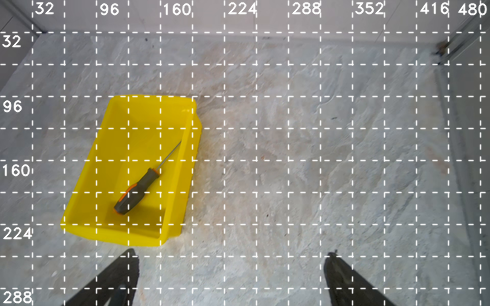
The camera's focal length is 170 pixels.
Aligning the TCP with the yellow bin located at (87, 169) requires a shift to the left.
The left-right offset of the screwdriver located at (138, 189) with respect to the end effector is 0.19 meters to the left.
